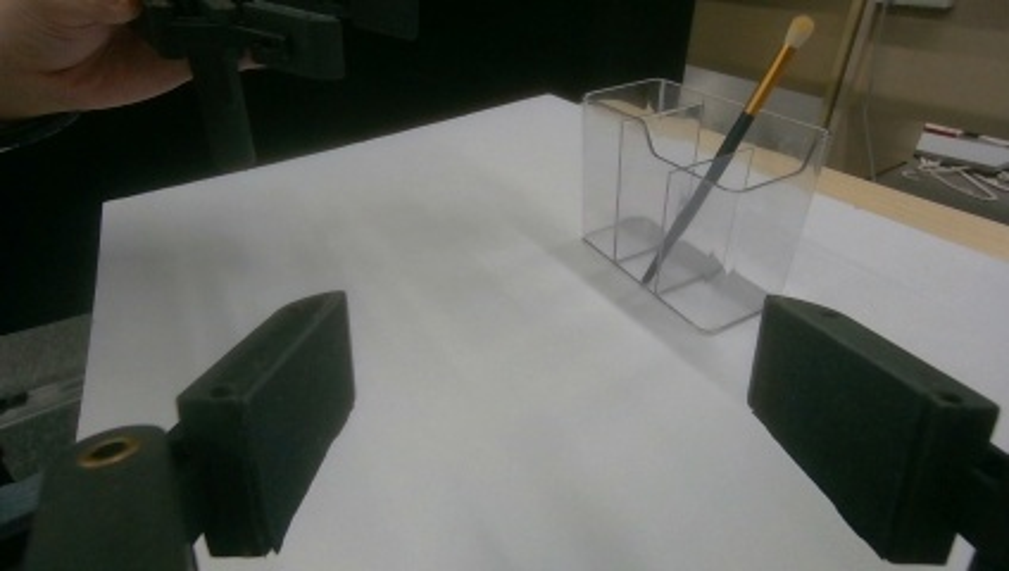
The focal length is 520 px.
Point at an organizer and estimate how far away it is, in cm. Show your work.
Position in the image: (650, 186)
Opposite edges: (583, 173), (797, 240)
Size in the image = sqrt((797 - 583)^2 + (240 - 173)^2) = 224 px
True size ≈ 13.0 cm
Depth = focal length * true size / size in the image = 520 * 13.0 / 224 = 30.2 cm
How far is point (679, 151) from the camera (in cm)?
31.6
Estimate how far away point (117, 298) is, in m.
0.345
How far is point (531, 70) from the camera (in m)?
1.152
